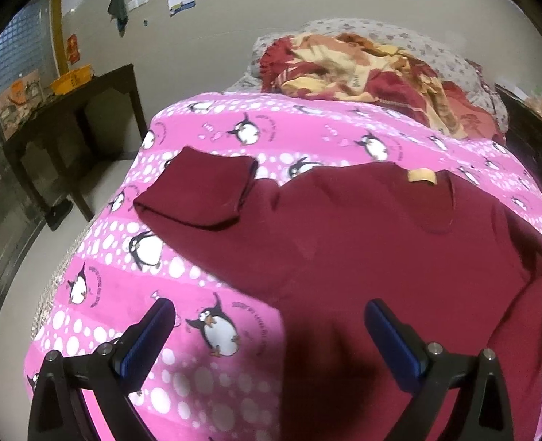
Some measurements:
Q: Of the spot at x=130, y=128 and the spot at x=104, y=220, which has the smaller depth?
A: I'd say the spot at x=104, y=220.
Q: Identify whichever of the spot at x=85, y=295 and the spot at x=453, y=217 lies farther from the camera.
A: The spot at x=453, y=217 is further away.
Q: How far from the camera would you say the spot at x=195, y=302 is?
A: Depth: 198 millimetres.
